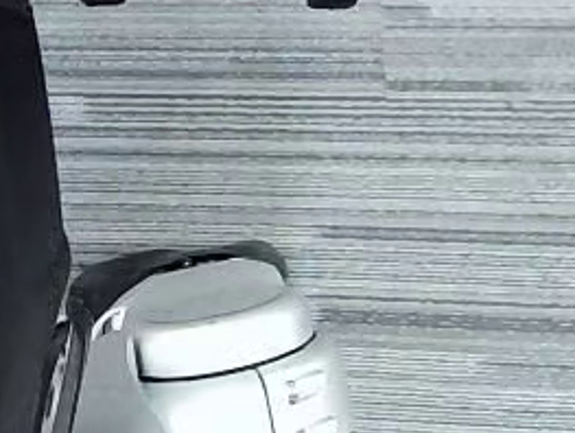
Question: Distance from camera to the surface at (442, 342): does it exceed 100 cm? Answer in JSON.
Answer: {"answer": false}

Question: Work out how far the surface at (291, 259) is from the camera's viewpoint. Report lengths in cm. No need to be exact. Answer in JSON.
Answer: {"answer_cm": 65}

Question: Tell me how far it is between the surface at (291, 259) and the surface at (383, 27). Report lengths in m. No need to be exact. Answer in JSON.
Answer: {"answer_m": 0.25}

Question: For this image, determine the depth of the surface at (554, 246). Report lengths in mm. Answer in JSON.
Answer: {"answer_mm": 667}

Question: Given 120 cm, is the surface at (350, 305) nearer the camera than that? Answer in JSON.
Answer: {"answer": true}

